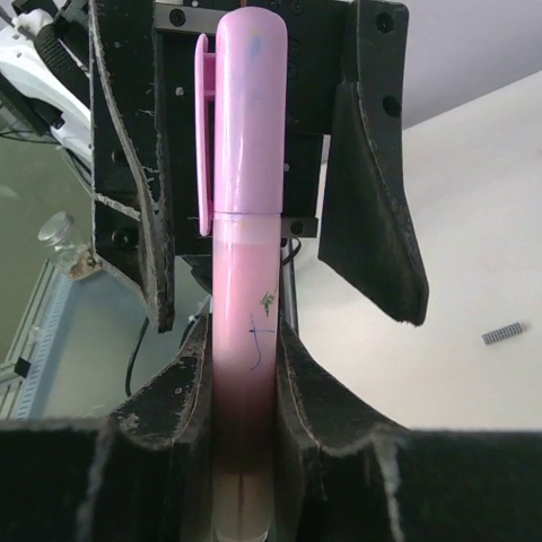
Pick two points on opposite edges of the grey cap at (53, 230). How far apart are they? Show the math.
Physical size ≈ 6.6 cm
Opposite edges: (43, 241), (69, 215)
Size in pixels = √((69 - 43)² + (241 - 215)²) = 37 px
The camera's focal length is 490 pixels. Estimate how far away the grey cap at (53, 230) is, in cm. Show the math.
Distance = focal length × physical size / size in pixels = 490 × 6.6 / 37 = 87.4 cm
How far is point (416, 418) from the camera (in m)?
0.461
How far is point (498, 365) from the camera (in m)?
0.452
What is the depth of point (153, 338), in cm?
72.6
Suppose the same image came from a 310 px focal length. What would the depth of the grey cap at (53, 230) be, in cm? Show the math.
Distance = focal length × physical size / size in pixels = 310 × 6.6 / 37 = 55.3 cm
